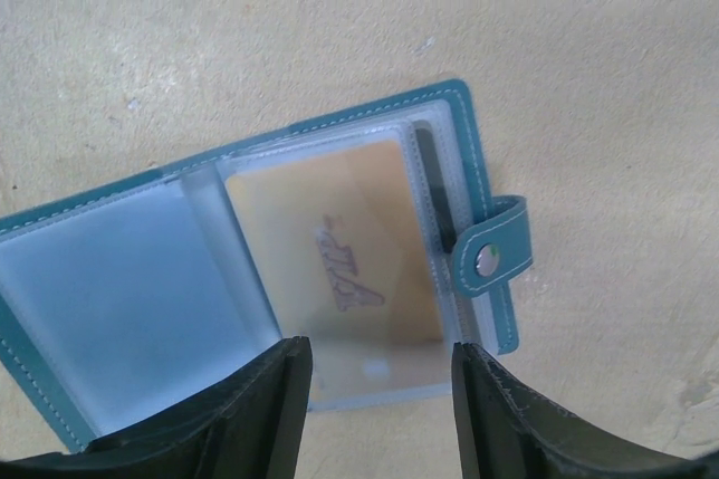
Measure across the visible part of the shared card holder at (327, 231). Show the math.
Physical size ≈ 15.8 cm
Edges: (4, 365), (526, 213)
Size in the image = √((526 - 4)² + (365 - 213)²) = 544 px
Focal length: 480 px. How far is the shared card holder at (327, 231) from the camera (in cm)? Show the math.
Depth = focal length · physical size / size in the image = 480 · 15.8 / 544 = 13.9 cm
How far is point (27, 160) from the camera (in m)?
0.15
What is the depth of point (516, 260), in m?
0.15
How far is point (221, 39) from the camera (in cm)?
14.2
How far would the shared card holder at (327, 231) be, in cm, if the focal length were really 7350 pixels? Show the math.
Depth = focal length · physical size / size in the image = 7350 · 15.8 / 544 = 213.5 cm
